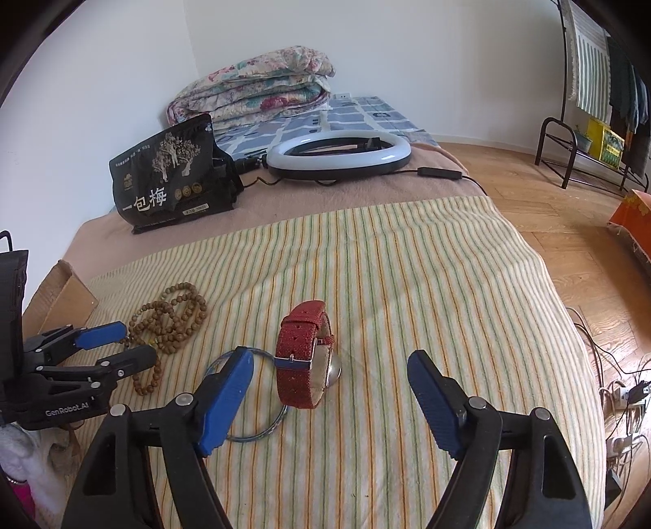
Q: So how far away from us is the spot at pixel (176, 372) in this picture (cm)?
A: I'd say 16.8 centimetres.
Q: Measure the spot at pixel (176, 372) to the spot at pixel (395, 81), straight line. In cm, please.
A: They're about 160.5 centimetres apart.
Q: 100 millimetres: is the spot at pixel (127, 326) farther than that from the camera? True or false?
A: true
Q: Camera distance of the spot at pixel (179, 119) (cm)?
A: About 78.2 centimetres.
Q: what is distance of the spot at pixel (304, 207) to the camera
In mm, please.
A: About 303 millimetres from the camera.
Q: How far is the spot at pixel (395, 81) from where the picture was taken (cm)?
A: I'd say 105.7 centimetres.
